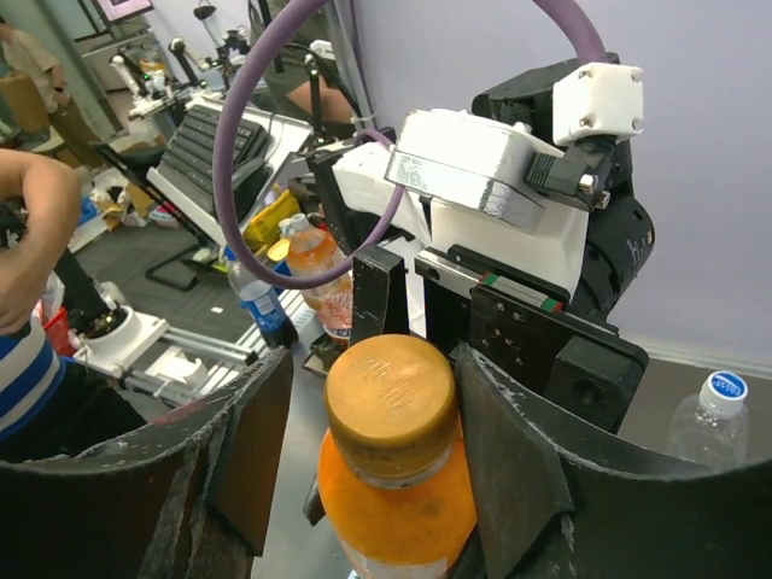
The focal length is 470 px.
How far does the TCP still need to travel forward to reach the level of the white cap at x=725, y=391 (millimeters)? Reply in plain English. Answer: Projected onto the approach axis, the distance from the fingertips to the white cap at x=725, y=391 comes to 111mm.
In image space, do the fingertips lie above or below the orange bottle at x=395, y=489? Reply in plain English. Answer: In the photo, the fingertips are above the orange bottle at x=395, y=489.
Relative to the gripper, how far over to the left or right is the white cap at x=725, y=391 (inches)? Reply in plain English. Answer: The side offset from the fingertips to the white cap at x=725, y=391 works out to 11.6in to the right.
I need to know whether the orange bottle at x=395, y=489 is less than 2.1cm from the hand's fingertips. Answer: no
